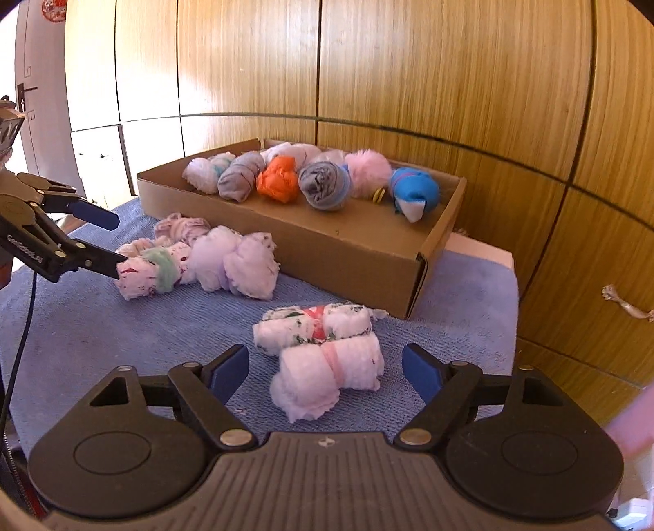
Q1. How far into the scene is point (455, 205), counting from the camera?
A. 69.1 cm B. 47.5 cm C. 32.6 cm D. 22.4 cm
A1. D

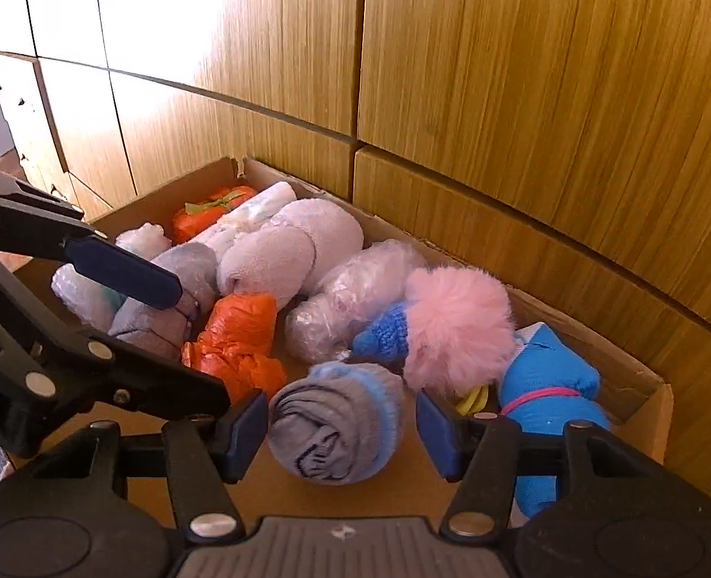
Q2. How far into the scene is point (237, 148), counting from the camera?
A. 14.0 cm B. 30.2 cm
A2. B

